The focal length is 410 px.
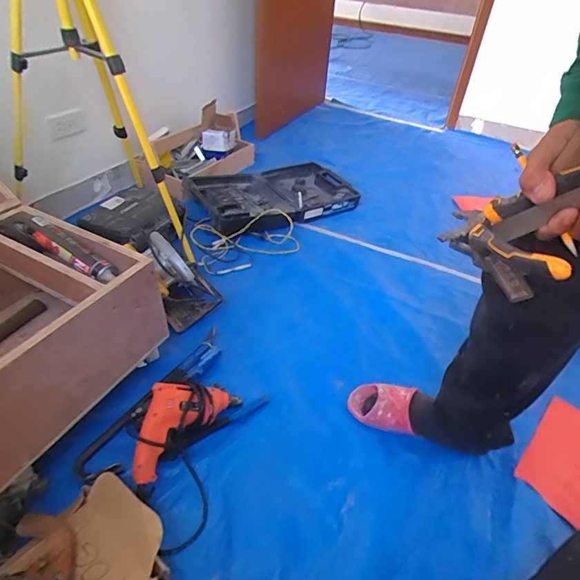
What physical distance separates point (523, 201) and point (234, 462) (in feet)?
2.23

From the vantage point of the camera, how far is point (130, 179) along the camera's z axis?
60.82 inches

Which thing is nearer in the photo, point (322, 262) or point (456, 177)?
point (322, 262)

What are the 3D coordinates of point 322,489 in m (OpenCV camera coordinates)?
(0.062, 0.385, 0.788)

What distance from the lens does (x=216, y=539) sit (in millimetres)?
710

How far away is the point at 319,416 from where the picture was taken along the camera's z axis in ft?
2.97

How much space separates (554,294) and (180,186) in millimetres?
1208

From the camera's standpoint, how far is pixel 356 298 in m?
1.18

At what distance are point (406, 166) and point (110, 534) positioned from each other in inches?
68.24

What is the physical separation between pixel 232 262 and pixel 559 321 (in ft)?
2.99

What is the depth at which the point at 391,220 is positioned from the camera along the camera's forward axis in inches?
59.38

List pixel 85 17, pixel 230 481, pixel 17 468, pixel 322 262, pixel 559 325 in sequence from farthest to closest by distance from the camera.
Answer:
pixel 322 262, pixel 85 17, pixel 230 481, pixel 17 468, pixel 559 325

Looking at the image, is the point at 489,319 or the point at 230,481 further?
the point at 230,481

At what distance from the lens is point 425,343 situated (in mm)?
1083

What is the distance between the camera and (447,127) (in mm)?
2211

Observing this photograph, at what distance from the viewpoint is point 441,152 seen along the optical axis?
2.03 m

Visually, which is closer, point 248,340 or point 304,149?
point 248,340

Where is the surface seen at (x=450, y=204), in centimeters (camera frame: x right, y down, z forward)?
(64.7, -34.4, 164.7)

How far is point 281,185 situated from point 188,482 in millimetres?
1144

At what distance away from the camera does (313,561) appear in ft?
2.27

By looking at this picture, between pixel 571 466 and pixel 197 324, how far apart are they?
0.92 metres

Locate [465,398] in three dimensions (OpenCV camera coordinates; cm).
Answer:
(31.9, 19.6, 74.1)

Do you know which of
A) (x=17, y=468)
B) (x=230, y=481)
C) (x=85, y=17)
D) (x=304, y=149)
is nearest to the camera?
(x=17, y=468)
